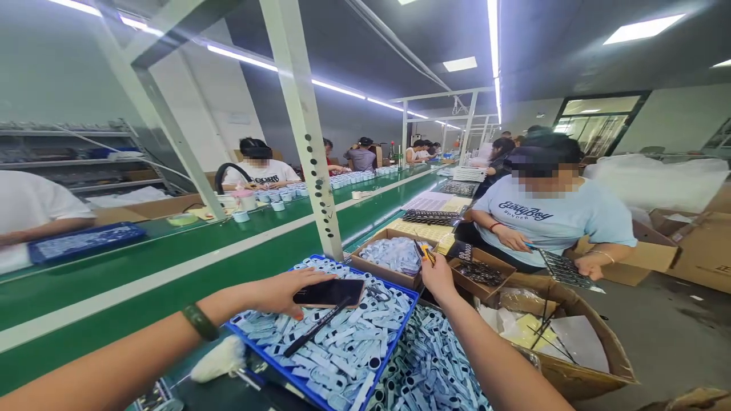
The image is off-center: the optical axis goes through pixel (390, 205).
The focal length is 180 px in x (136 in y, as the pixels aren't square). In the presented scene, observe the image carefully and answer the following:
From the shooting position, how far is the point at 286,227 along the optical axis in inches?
27.69

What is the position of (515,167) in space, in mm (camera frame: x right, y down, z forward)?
(486, -197, 702)

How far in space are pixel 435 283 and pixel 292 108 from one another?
51.4cm

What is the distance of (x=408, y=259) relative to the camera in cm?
47.8

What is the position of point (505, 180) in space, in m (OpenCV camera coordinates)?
(0.488, -0.141, 0.762)

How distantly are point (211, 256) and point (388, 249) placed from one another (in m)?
0.606

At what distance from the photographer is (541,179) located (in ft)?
2.093

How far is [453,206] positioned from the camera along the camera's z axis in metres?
1.053

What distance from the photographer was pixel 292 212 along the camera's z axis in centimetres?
110.9

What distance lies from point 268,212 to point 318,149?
130.5 cm

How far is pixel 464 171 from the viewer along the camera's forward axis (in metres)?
1.707

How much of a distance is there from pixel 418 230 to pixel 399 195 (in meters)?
2.204

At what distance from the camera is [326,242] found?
1.598ft

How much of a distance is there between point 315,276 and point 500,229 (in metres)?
0.726

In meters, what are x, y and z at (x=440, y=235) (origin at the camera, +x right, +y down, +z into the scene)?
(0.181, 0.142, 0.652)

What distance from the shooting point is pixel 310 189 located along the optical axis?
41.4 centimetres

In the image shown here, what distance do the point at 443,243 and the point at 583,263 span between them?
41.9cm

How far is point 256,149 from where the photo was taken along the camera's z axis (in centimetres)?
126.9
